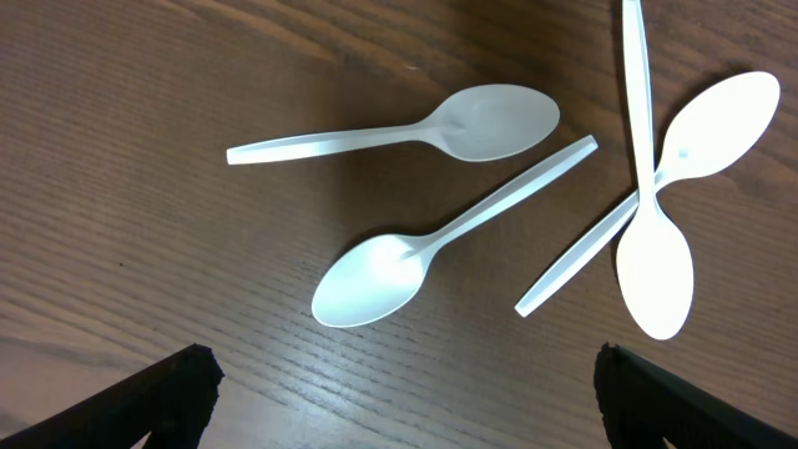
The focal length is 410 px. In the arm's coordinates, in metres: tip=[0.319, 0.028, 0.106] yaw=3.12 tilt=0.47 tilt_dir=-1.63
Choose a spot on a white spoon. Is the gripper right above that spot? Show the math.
White spoon: pixel (718, 125)
Going straight down, the gripper lands at: (394, 295)
Gap right in the image ≈ 0.162 m
Gap up in the image ≈ 0.088 m
Image right, in the arm's axes = (cos(yaw), sin(yaw)) = (cos(3.12), sin(3.12)) = (-1.000, 0.022)
Image up, in the arm's axes = (-sin(yaw), cos(yaw)) = (-0.022, -1.000)
Move = gap right × image right + gap up × image up = 0.162 × (-1.000, 0.022) + 0.088 × (-0.022, -1.000) = (-0.164, -0.084) m
New position = tip + move = (0.319, 0.028) + (-0.164, -0.084) = (0.155, -0.056) m
Length of the move = √((-0.164)² + (-0.084)²) = 0.184 m
Lined up (within 0.02 m)? 0.184 ≥ 0.02, so no
